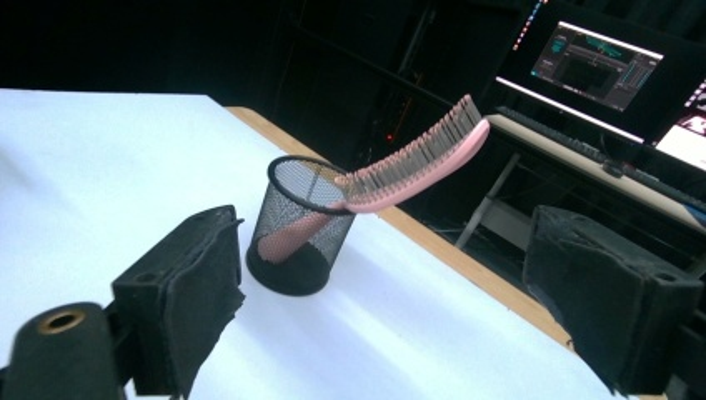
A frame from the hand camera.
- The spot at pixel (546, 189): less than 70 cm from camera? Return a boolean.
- False
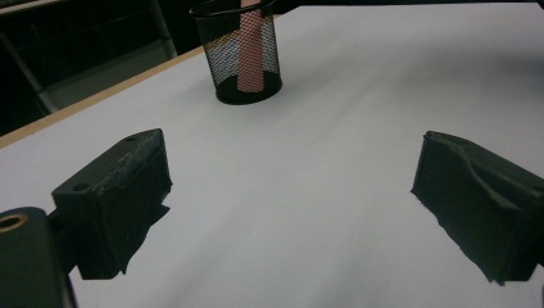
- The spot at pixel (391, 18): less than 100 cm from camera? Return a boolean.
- True
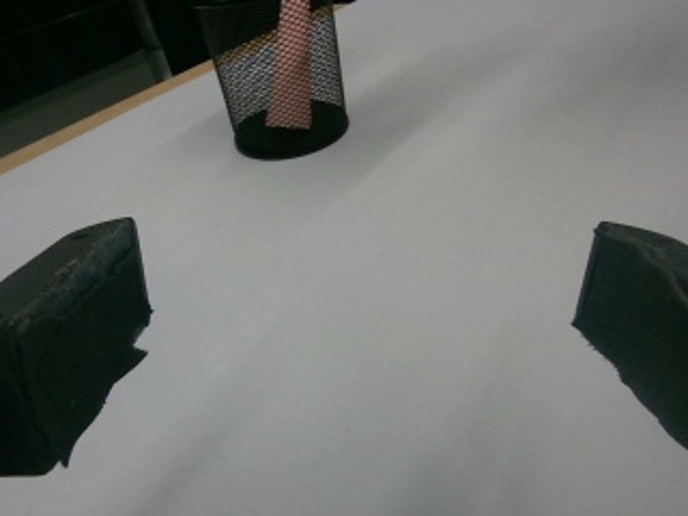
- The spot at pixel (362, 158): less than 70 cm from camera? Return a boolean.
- True
